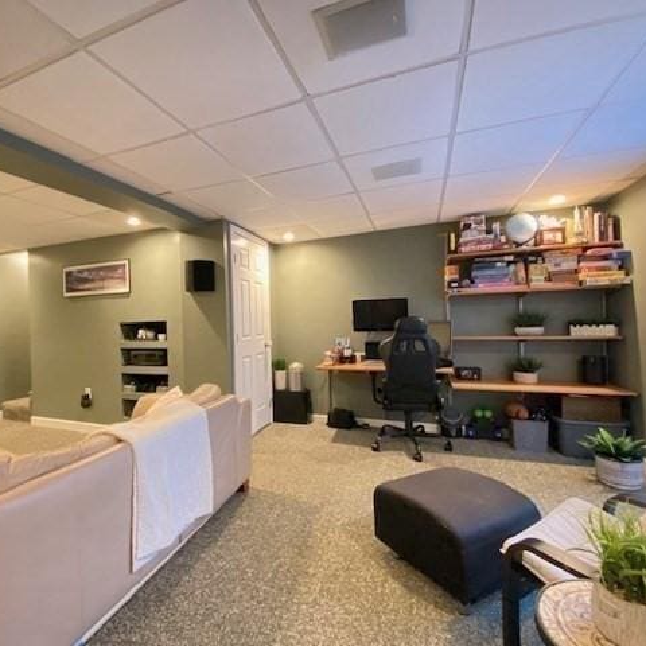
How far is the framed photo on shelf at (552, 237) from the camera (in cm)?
351.2
